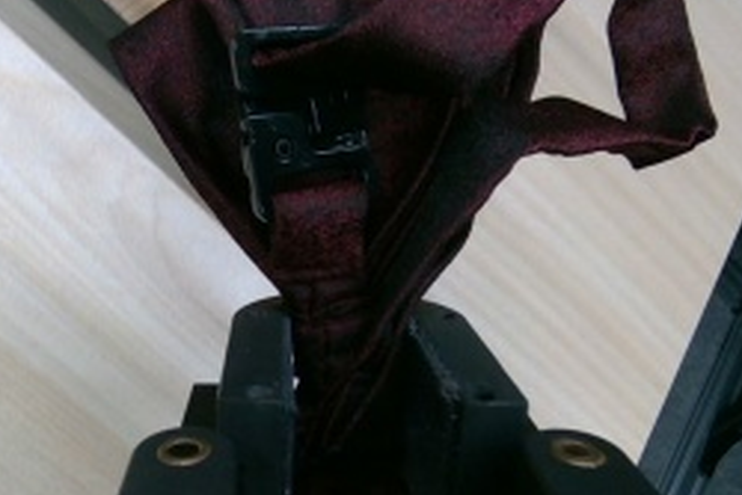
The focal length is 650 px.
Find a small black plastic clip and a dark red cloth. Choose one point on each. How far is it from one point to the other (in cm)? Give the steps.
Small black plastic clip: at (304, 131), depth: about 9.2 cm
Dark red cloth: at (437, 16), depth: about 8.3 cm
Difference in the image plane: about 2.1 cm
Depth difference = 9.2 - 8.3 = 0.9 cm
Distance = sqrt(difference in the image plane^2 + depth difference^2) = sqrt(2.1^2 + 0.9^2) = 2.3 cm
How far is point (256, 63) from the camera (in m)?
0.089
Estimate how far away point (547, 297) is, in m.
0.271
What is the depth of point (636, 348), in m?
0.282
